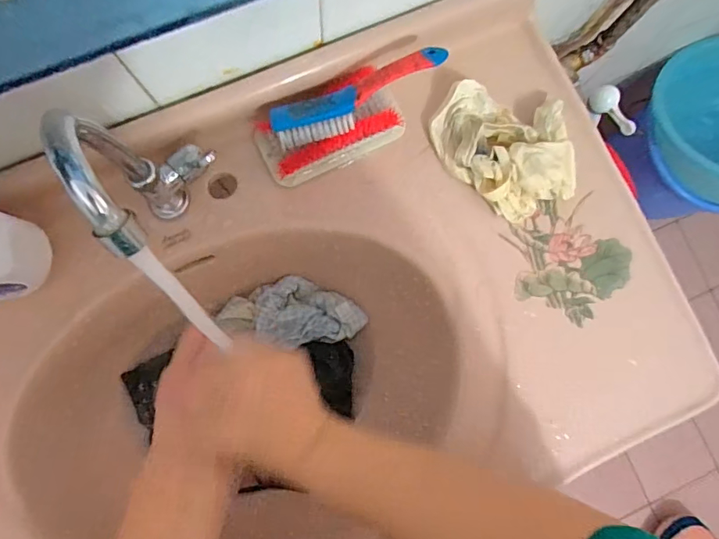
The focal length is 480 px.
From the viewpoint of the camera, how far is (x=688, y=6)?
2.491 feet

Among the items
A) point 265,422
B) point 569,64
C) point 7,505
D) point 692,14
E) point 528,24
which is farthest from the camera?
point 692,14

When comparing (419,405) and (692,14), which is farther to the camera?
(692,14)

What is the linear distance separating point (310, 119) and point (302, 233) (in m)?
0.108

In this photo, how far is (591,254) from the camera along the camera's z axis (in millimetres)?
436

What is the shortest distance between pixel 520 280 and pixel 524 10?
257mm

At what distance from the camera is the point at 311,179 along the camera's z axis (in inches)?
17.57

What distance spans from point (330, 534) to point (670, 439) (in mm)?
1123

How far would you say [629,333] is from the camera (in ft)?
1.397

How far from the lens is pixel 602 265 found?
43.3cm

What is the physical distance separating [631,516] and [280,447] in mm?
1106

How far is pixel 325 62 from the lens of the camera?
0.431 metres

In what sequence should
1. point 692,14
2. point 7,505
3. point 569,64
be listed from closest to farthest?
point 7,505 < point 569,64 < point 692,14

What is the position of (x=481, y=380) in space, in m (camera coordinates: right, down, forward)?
(0.106, 0.096, 0.416)

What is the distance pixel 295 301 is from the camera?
51.9cm

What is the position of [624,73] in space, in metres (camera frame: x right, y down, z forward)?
(0.496, -0.367, 0.892)

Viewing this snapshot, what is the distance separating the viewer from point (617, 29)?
601 mm

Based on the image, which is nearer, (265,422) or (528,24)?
(265,422)

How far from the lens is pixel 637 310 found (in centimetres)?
42.5

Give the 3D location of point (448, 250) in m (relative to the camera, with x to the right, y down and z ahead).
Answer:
(0.082, -0.018, 0.440)

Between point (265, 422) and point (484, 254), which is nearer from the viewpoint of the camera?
point (265, 422)

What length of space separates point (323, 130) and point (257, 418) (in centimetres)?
24.1

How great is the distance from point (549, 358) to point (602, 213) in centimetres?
14.4
